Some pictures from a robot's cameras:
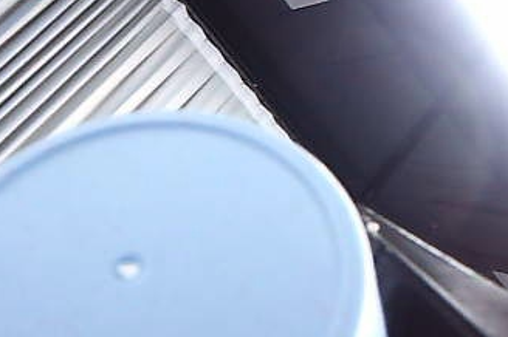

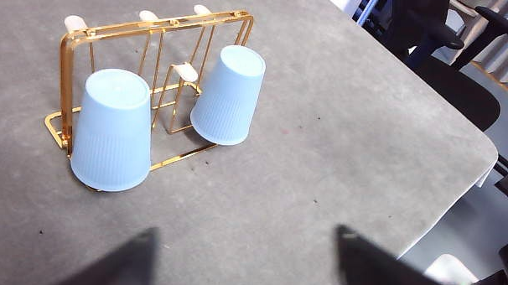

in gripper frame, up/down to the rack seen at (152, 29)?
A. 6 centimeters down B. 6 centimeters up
B
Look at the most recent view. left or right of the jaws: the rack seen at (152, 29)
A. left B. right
A
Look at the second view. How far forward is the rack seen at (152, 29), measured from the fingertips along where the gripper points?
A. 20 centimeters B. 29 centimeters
B
